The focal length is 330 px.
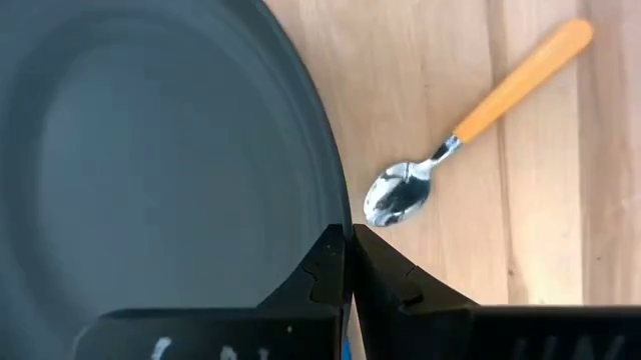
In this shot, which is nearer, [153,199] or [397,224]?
[153,199]

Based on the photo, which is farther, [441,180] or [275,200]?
[441,180]

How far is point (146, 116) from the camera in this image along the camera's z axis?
0.15 metres

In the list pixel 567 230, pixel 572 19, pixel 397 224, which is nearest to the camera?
pixel 572 19

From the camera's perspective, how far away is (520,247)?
0.800ft

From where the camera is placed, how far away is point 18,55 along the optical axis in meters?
0.16

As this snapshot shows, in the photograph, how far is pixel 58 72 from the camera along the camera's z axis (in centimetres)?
15.6

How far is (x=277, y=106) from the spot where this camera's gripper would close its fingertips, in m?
0.06

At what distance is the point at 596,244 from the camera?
21.9 centimetres

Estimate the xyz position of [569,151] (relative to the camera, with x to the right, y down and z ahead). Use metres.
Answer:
(0.163, -0.021, 0.213)

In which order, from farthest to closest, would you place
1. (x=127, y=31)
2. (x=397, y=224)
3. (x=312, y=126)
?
(x=397, y=224) > (x=127, y=31) > (x=312, y=126)

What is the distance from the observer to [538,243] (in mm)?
237

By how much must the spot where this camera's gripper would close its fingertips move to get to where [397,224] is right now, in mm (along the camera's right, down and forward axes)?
(56, 17, 179)

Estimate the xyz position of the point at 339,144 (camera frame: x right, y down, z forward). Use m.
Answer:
(0.014, -0.036, 0.295)

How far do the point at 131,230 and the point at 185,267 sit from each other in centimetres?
3.5

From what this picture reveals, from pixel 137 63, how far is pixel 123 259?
9.6 cm

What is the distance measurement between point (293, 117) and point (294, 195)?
0.03 metres

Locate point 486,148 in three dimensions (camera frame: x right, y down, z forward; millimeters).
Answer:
(120, -26, 237)

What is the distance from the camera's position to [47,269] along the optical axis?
175 mm

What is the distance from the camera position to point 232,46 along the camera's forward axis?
0.12 m

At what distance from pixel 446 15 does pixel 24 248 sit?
29.8cm

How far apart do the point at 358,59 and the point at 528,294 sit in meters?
0.23

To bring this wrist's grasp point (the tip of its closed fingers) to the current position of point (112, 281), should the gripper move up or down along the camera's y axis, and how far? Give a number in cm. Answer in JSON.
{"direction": "down", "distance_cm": 3.2}

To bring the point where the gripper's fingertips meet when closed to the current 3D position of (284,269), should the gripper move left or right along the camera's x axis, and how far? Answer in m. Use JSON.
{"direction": "left", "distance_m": 0.026}

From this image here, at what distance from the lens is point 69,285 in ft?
0.57

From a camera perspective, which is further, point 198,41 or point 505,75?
point 505,75

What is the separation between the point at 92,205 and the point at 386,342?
16.4 cm
